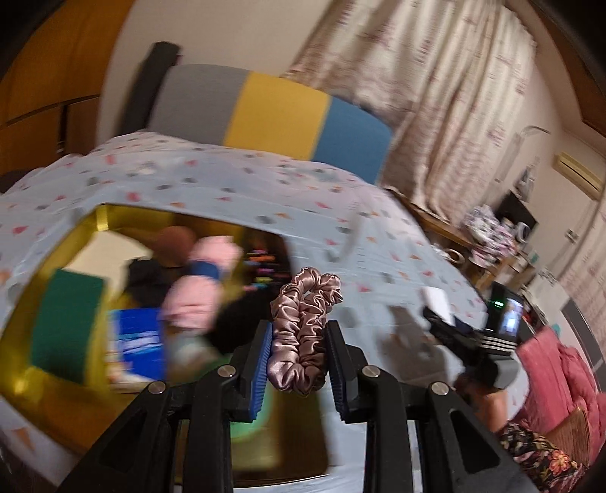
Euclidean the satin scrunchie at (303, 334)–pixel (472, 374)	23.3 cm
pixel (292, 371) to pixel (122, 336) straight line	15.2 cm
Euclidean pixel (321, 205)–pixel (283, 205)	13.1 cm
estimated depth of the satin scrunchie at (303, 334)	11.1 cm
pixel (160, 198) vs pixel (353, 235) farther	pixel (353, 235)
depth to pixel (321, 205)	63.4 cm
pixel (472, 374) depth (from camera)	19.0 cm
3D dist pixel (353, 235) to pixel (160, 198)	41.5 cm
